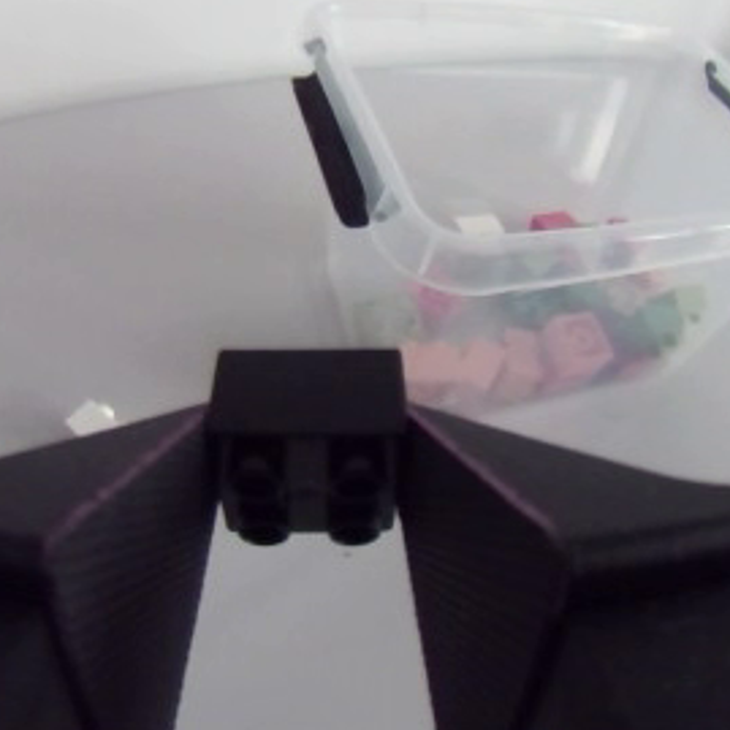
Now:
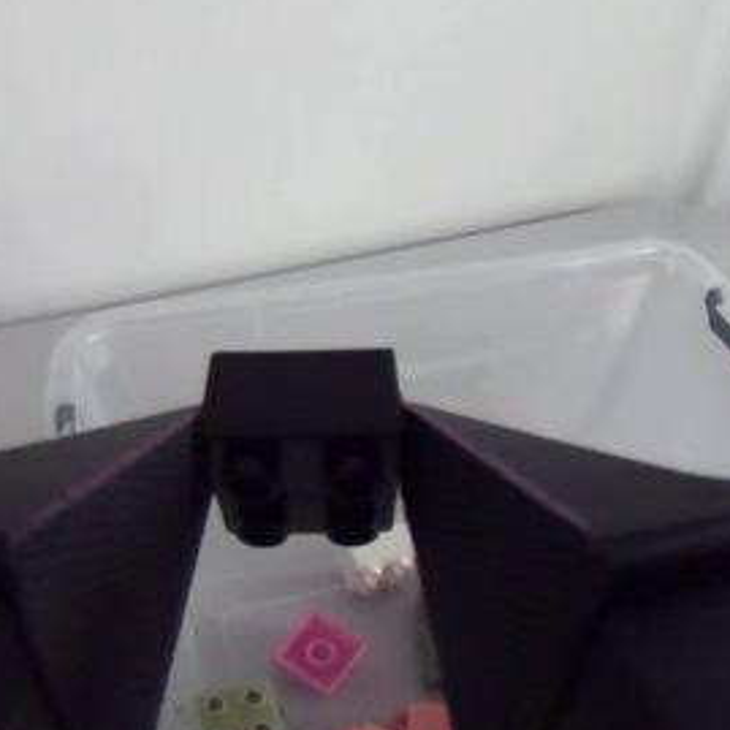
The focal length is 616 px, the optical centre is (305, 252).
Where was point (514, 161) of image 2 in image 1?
[570, 6]
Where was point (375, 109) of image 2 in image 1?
out of view
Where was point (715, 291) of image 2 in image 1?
[711, 62]
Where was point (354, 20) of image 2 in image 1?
out of view
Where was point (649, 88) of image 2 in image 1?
out of view
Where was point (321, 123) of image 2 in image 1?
out of view
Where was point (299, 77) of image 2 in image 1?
out of view
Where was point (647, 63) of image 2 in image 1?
out of view
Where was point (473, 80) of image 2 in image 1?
out of view
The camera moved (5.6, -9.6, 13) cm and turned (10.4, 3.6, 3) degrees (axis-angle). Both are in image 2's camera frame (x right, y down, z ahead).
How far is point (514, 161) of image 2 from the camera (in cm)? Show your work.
Same point in image 1: (570, 6)
Lens distortion: too large to triangulate
Depth ≈ 57.0 cm
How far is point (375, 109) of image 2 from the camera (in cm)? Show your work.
Same point in image 1: out of view, so can't triangulate
Depth ≈ 47.4 cm
